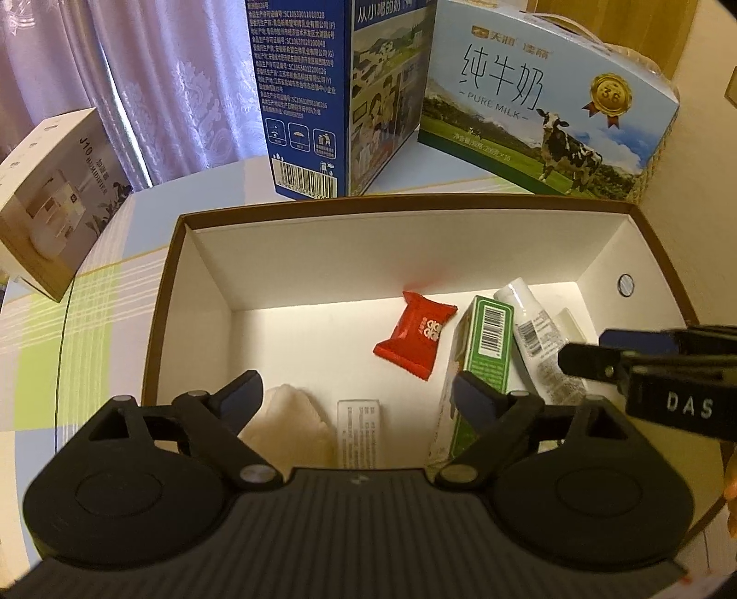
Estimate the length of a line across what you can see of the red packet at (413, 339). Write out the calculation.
Real size ≈ 5.7 cm
Edges: (400, 366), (432, 301)
Apparent size = √((432 − 400)² + (366 − 301)²) = 72 px
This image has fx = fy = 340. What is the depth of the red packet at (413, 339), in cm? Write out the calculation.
Distance from the camera = focal length × real size ÷ apparent size = 340 × 5.7 ÷ 72 = 26.9 cm
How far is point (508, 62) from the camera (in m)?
0.274
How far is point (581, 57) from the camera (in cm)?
22.2
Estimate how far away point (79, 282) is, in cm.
29.0
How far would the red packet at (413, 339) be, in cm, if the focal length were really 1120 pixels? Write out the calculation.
Distance from the camera = focal length × real size ÷ apparent size = 1120 × 5.7 ÷ 72 = 88.7 cm
